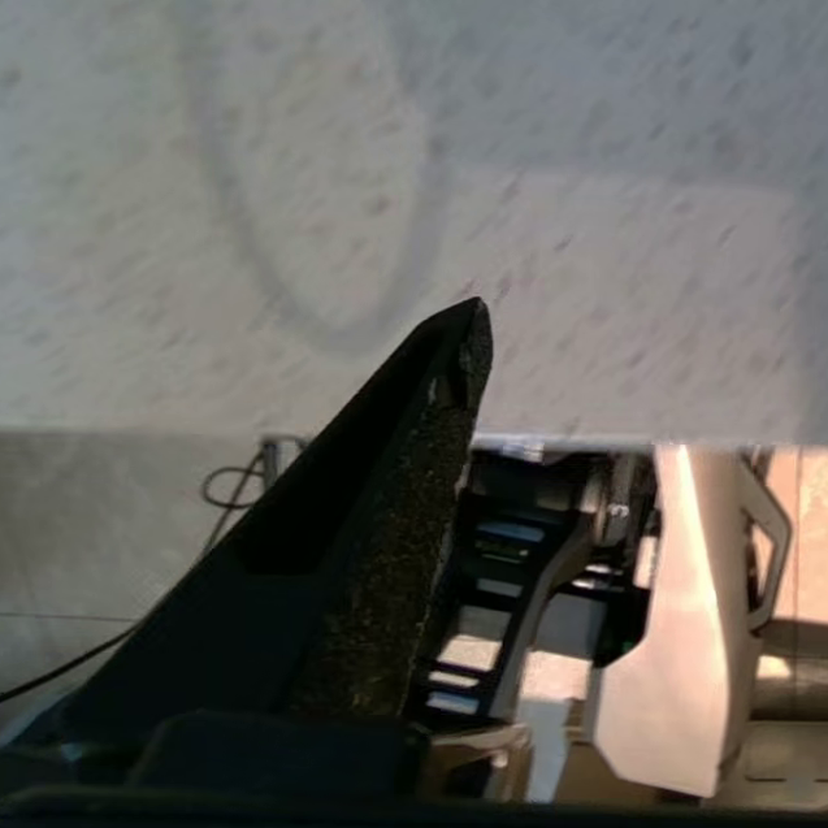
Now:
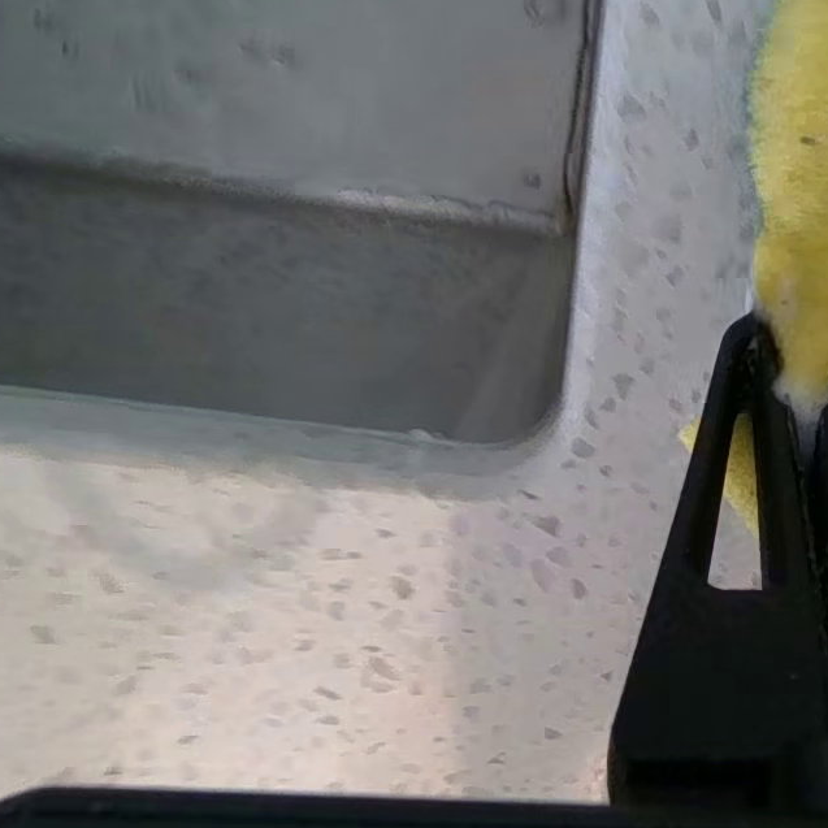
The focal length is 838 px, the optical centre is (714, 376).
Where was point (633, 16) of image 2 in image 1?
out of view
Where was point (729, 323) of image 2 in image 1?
out of view
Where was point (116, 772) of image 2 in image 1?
[526, 280]
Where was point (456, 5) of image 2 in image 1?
out of view
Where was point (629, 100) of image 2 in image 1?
out of view
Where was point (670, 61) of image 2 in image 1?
out of view
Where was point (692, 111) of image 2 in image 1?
out of view
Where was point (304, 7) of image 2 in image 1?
out of view
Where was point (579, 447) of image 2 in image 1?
out of view
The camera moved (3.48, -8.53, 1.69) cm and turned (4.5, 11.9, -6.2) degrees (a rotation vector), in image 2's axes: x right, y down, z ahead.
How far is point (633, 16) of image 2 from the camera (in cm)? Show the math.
In image 1: out of view, so can't triangulate
Depth ~ 12.2 cm
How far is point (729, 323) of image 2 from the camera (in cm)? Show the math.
In image 1: out of view, so can't triangulate
Depth ~ 13.7 cm
